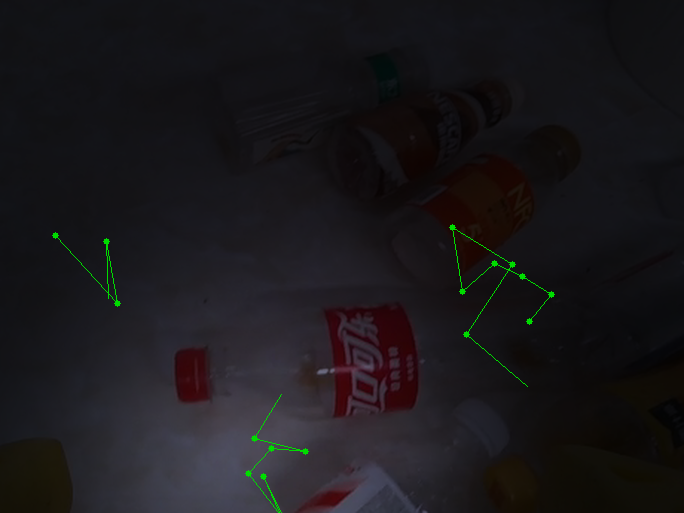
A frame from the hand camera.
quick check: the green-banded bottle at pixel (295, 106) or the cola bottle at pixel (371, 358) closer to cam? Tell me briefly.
That would be the cola bottle.
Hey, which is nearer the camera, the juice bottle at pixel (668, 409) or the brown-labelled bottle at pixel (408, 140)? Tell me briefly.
The nearer one is the juice bottle.
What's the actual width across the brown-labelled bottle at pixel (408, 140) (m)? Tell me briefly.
That'd be about 0.052 meters.
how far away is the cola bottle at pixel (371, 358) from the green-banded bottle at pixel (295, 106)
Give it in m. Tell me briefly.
They're about 0.189 meters apart.
